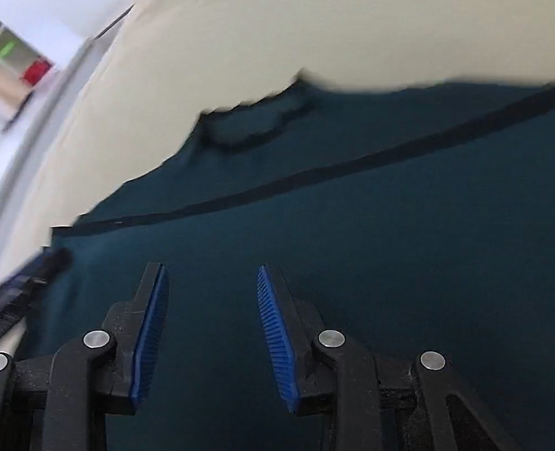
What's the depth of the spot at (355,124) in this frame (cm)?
Approx. 19.9 cm

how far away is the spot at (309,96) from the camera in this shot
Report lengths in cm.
Approx. 22.9 cm

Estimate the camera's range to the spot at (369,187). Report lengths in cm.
Approx. 17.7 cm

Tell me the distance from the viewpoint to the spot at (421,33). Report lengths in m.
Approx. 0.198 m

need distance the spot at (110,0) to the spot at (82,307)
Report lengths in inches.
Approx. 87.5 in

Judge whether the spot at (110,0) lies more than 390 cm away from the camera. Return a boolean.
False

